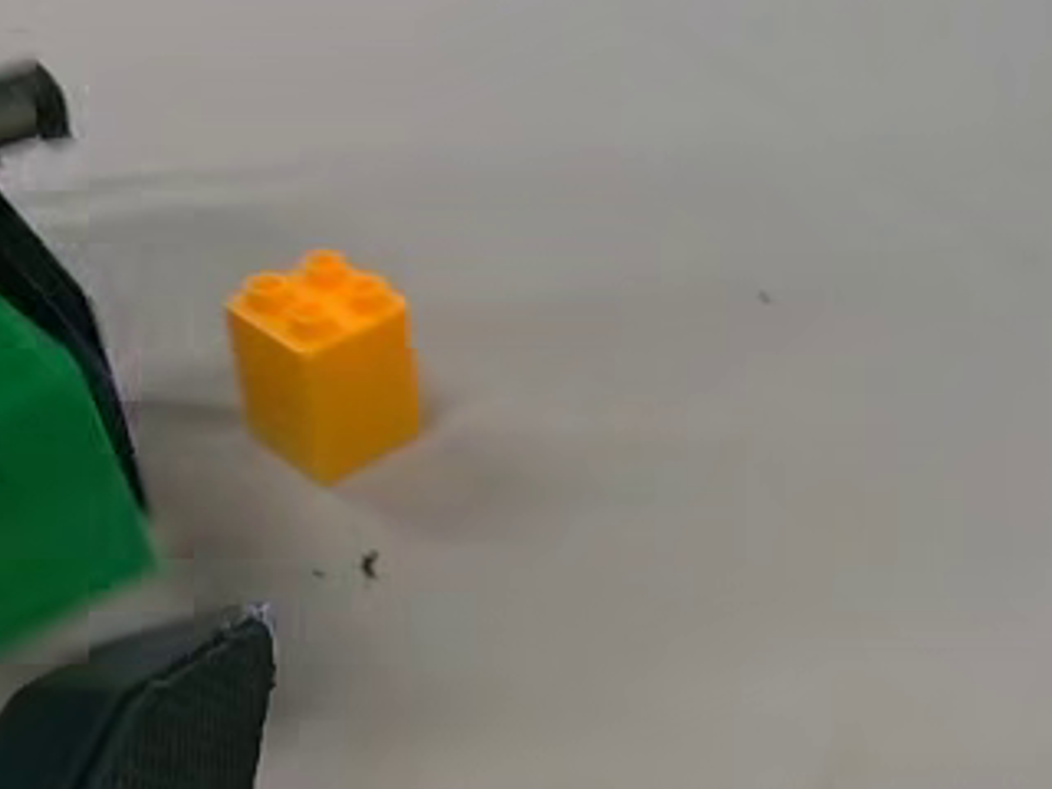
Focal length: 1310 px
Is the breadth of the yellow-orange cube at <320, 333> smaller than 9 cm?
Yes.

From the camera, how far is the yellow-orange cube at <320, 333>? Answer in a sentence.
The camera is separated from the yellow-orange cube at <320, 333> by 11.0 in.

